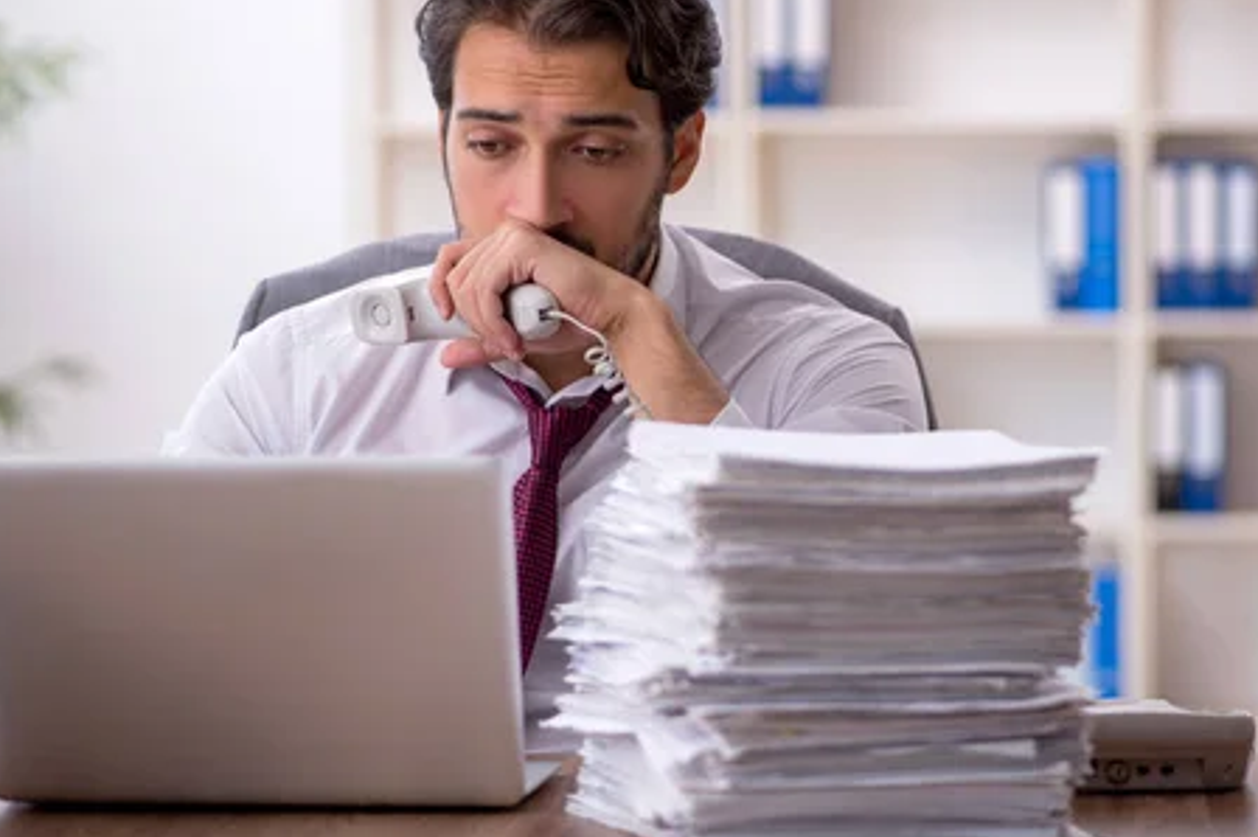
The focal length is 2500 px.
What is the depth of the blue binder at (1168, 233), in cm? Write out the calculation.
Endpoints: (1167, 159), (1169, 307)
Actual span ≈ 26.7 cm
Span in pixels = sqrt((1169 - 1167)^2 + (307 - 159)^2) = 148 px
Depth = focal length * actual span / span in pixels = 2500 * 26.7 / 148 = 451.0 cm
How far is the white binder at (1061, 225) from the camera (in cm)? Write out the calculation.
Endpoints: (1063, 160), (1063, 310)
Actual span ≈ 27.0 cm
Span in pixels = 310 - 160 = 150 px
Depth = focal length * actual span / span in pixels = 2500 * 27.0 / 150 = 450.0 cm
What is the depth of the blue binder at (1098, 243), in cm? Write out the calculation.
Endpoints: (1097, 156), (1097, 311)
Actual span ≈ 27.9 cm
Span in pixels = 311 - 156 = 155 px
Depth = focal length * actual span / span in pixels = 2500 * 27.9 / 155 = 450.0 cm
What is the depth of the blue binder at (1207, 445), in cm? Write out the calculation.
Endpoints: (1207, 361), (1203, 512)
Actual span ≈ 27.3 cm
Span in pixels = sqrt((1207 - 1203)^2 + (512 - 361)^2) = 151 px
Depth = focal length * actual span / span in pixels = 2500 * 27.3 / 151 = 452.0 cm
